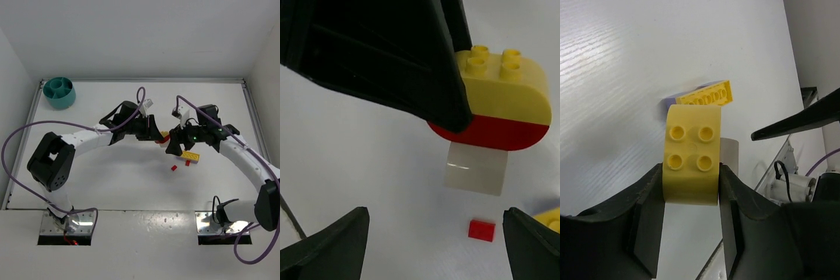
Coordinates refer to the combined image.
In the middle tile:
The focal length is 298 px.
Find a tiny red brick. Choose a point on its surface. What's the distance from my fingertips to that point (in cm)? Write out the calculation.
Where the fingertips would meet: at (435, 214), depth ≈ 14.9 cm
Tiny red brick: at (481, 229), depth ≈ 28.3 cm
Forward = object depth - fingertip depth = 28.3 - 14.9 = 13.4 cm
Right of the fingertips ≈ 4.2 cm
Down from the fingertips ≈ 3.4 cm
Straight-line distance = √(forward² + right² + down²) = √(13.4² + 4.2² + 3.4²) = 14.4 cm
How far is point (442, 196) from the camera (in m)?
0.30
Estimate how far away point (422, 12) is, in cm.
10.7
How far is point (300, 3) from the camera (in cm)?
9.7
